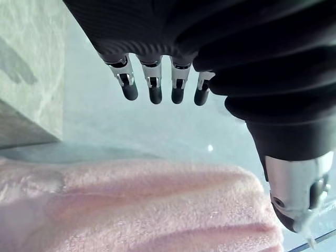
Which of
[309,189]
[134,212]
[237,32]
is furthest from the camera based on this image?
[134,212]

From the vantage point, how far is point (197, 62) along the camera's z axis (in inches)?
2.46

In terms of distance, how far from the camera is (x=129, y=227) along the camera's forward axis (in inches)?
6.42

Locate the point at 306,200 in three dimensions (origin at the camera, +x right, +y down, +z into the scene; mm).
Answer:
(62, 32, 73)

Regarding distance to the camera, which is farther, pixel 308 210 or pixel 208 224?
pixel 208 224

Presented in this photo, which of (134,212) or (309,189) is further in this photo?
(134,212)

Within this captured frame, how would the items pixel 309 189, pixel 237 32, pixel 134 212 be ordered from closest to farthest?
pixel 237 32
pixel 309 189
pixel 134 212

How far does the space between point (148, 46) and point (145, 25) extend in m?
0.012

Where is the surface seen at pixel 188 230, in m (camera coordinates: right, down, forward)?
(0.018, 0.110, 0.174)

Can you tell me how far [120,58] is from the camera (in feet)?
0.317

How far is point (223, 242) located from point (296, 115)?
180 mm

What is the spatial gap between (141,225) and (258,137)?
15.5cm

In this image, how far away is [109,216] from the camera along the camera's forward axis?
0.541 ft

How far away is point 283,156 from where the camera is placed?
0.206 ft

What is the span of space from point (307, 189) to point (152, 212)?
14.7 centimetres

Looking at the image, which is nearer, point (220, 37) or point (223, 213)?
point (220, 37)

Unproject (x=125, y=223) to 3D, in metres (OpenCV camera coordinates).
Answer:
(-0.049, 0.096, 0.164)

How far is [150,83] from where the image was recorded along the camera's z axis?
15.7cm

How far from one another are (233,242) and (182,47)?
8.04 inches

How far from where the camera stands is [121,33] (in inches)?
2.55

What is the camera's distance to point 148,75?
14.5 cm

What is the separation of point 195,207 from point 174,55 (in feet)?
0.555

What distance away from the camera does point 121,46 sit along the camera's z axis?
0.247 feet
